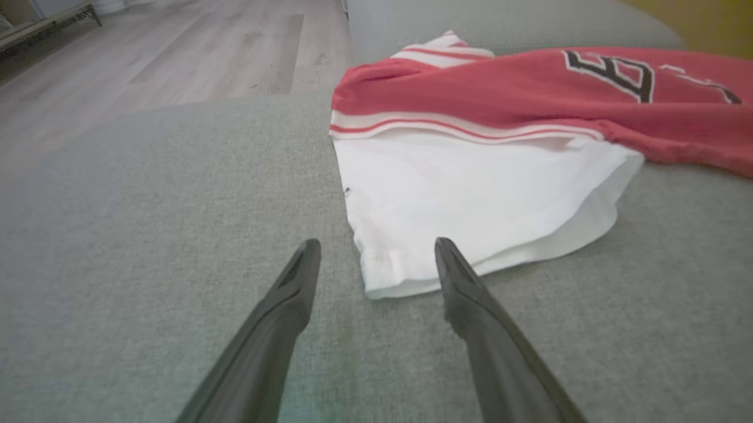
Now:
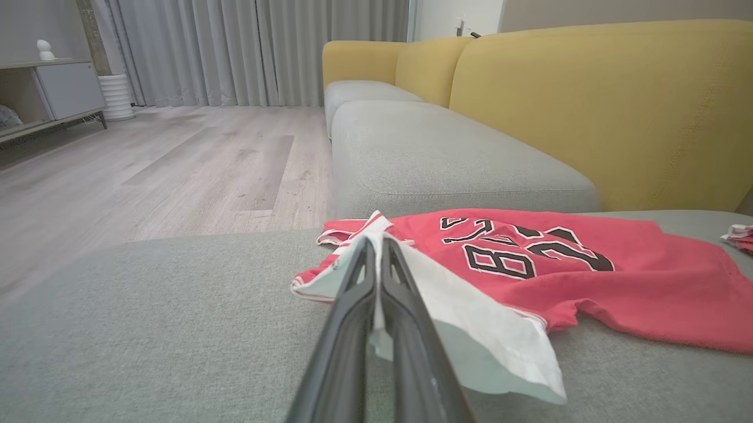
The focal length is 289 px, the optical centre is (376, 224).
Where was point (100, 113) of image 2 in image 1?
[90, 7]
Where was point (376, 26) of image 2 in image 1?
out of view
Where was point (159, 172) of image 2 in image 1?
[164, 67]
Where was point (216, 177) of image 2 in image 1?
[224, 68]
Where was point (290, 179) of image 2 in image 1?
[304, 65]
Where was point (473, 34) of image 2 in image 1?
out of view
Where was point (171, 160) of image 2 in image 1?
[174, 53]
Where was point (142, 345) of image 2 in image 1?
[148, 202]
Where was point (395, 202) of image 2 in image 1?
hidden
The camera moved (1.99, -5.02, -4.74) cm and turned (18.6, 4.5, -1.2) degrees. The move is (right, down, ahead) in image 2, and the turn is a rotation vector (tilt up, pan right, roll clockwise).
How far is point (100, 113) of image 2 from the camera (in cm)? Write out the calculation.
Same point in image 1: (90, 7)
Lens distortion: too large to triangulate
Estimated depth ≈ 204.7 cm
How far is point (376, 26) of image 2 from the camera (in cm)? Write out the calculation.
Same point in image 1: out of view, so can't triangulate
Estimated depth ≈ 300.1 cm
